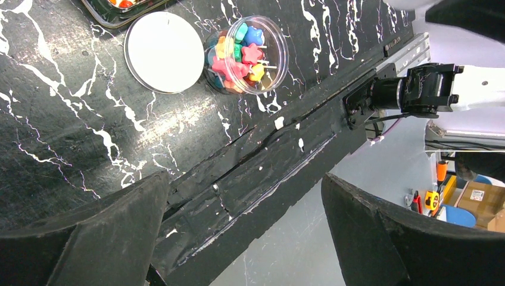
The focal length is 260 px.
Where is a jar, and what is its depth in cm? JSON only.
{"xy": [246, 47], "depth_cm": 28.7}
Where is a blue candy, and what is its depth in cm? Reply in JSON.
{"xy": [255, 33], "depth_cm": 28.9}
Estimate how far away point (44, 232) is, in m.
0.061
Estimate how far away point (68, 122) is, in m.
0.234
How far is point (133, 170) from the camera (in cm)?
27.4
